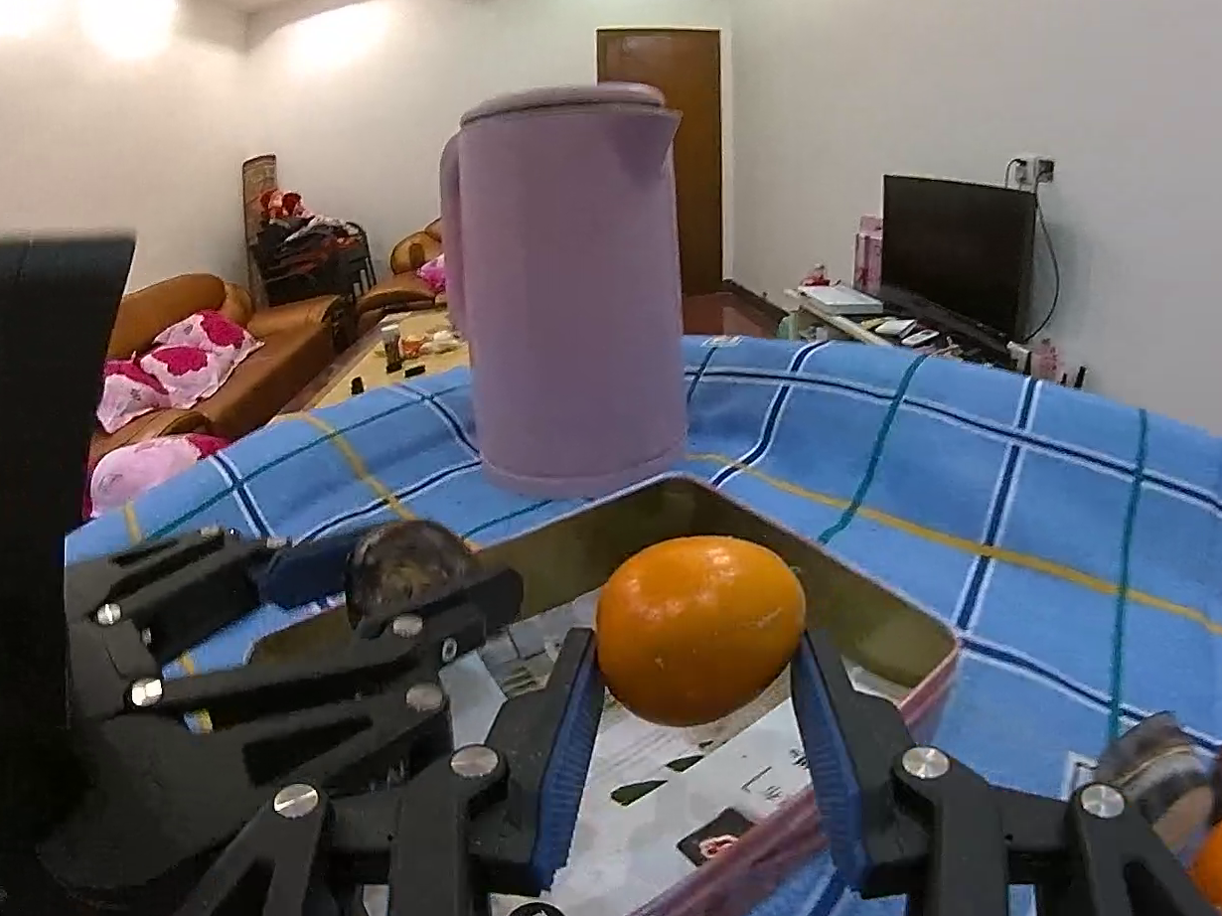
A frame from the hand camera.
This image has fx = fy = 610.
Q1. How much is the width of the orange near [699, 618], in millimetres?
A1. 37 mm

